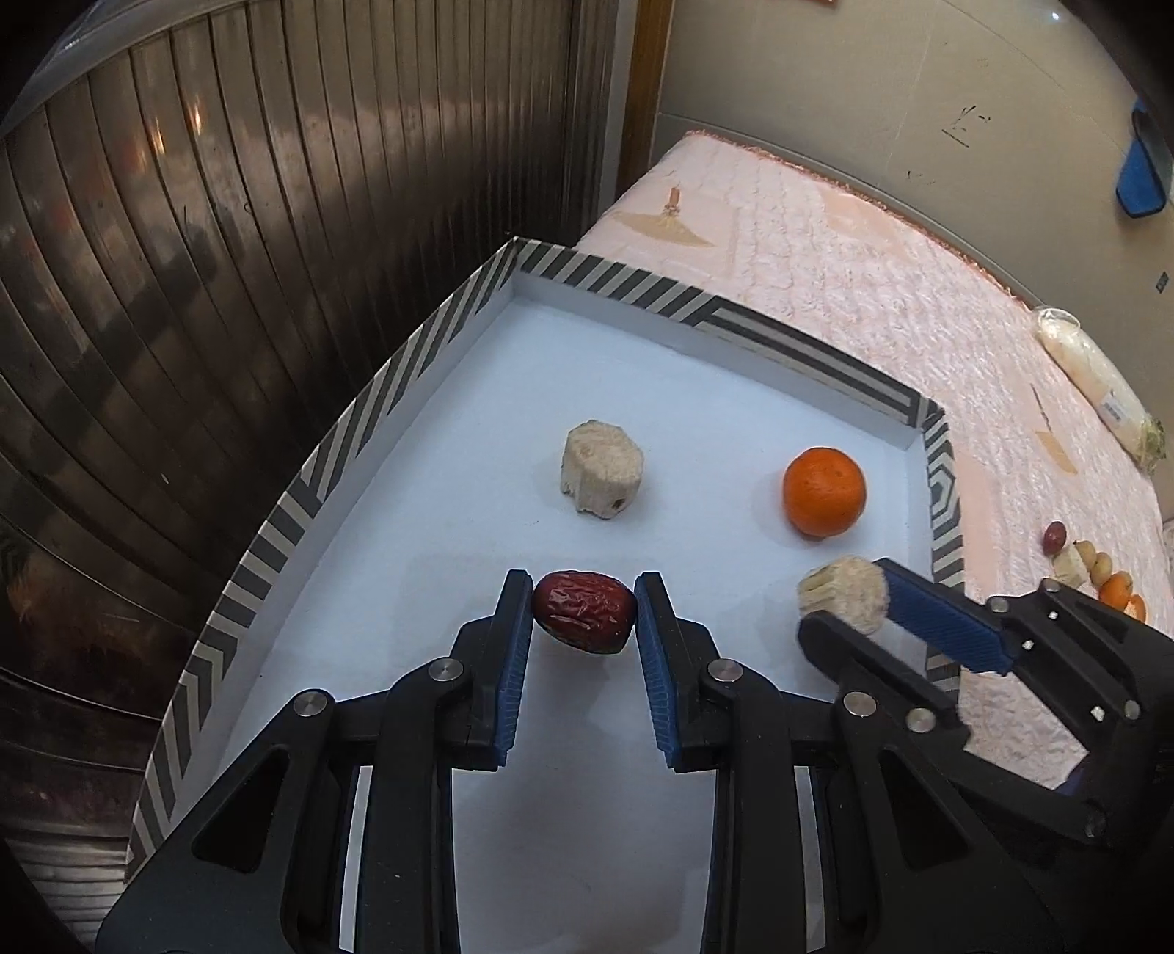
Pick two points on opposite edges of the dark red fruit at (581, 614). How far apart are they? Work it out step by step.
Real size ≈ 2.0 cm
Opposite edges: (571, 645), (595, 573)
Size in pixels = √((595 - 571)² + (645 - 573)²) = 76 px
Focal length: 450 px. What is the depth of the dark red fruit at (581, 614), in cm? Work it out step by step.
Depth = focal length · real size / size in pixels = 450 · 2.0 / 76 = 11.8 cm
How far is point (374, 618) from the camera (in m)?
0.13
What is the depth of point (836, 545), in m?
0.16
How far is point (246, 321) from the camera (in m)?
0.19
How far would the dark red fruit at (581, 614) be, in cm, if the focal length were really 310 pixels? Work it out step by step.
Depth = focal length · real size / size in pixels = 310 · 2.0 / 76 = 8.2 cm
